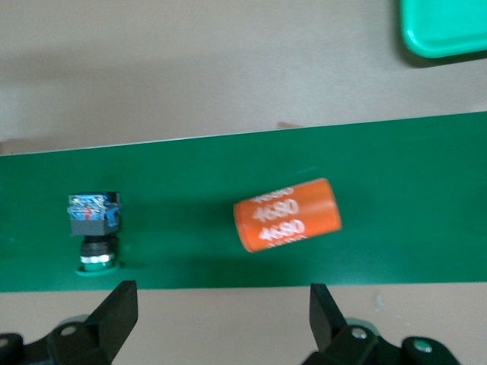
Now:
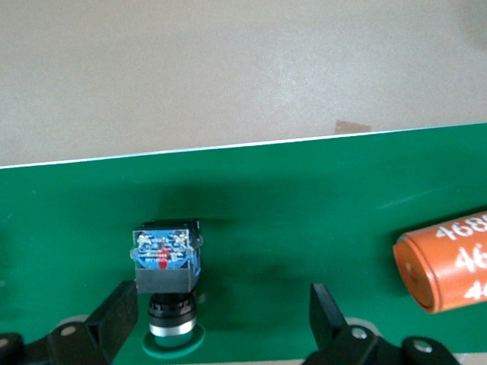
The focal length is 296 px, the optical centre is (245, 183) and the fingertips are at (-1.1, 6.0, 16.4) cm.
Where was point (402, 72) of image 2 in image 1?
[325, 86]
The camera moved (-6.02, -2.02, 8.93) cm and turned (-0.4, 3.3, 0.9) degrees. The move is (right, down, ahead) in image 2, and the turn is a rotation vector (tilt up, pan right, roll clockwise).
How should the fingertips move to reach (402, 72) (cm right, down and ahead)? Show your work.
In image 1: (325, 86)
Lens distortion: small
Without the rotation = (325, 86) rotated by (0.4, -3.3, -0.9) degrees = (306, 84)
Parallax in x = 306 - 402 = -96 px
Pixels from centre = 306 - 245 = 61 px
Depth = (focal length * move right - pixels from centre * move ahead) / parallax = (296 * (-6.02) - 61 * 8.93) / (-96) = (-1781.92 - 544.73) / (-96) = -2326.65 / (-96) = 24.2 cm
Right of the camera ~ 13.0 cm
Down from the camera ~ -9.2 cm
Offset = (right, down, depth) - fingertips = (13.0, -9.2, 24.2) - (-1.1, 6.0, 16.4) = (14.1, -15.2, 7.8) cm
Between the fingers? no
